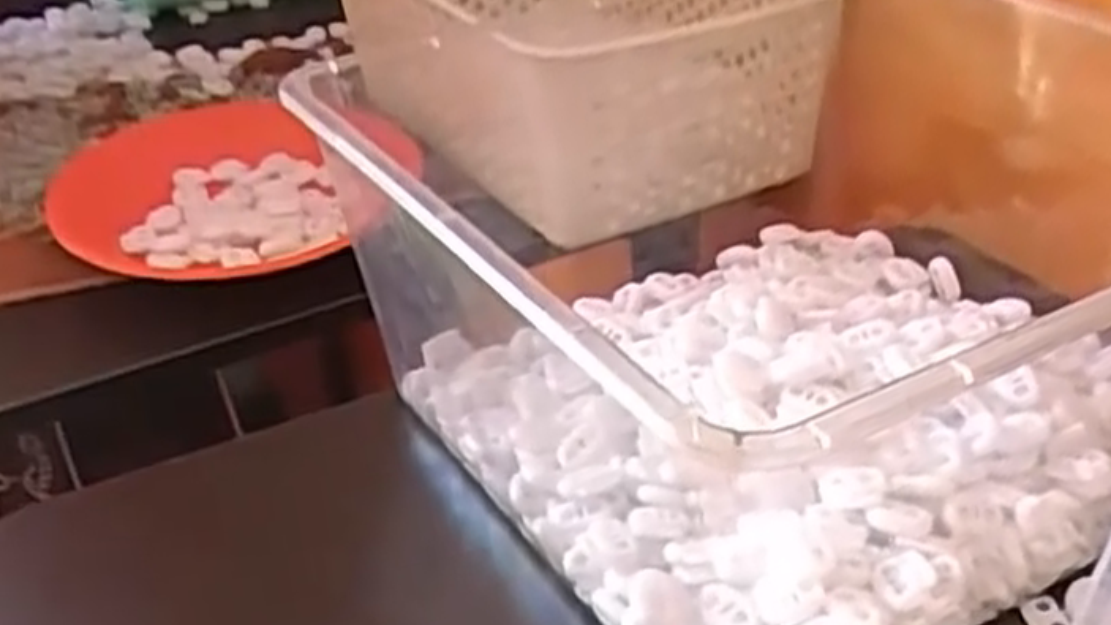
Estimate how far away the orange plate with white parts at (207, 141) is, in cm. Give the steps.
Endpoints: (45, 224), (422, 160)
True span ≈ 21.0 cm
Span in the image = sqrt((422 - 45)^2 + (224 - 160)^2) = 382 px
Focal length ≈ 1190 px
Distance from the camera = focal length * true span / span in the image = 1190 * 21.0 / 382 = 65.4 cm
